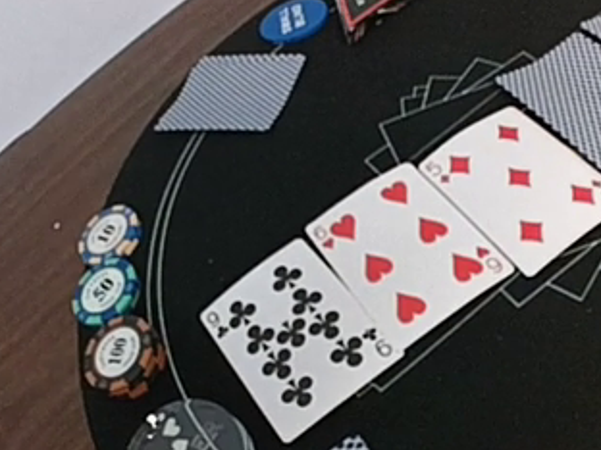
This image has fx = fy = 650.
The blue disc at pixel (297, 20) lies at a distance from the card at pixel (301, 343) of about 10 inches.
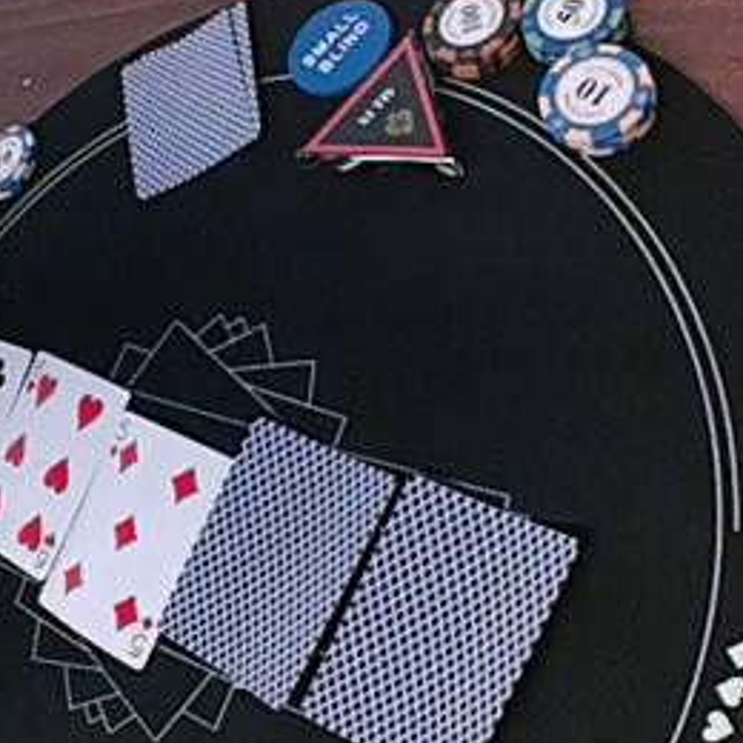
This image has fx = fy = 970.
The card at pixel (161, 481) lies at a distance from the blue disc at pixel (344, 41) of about 8 inches.
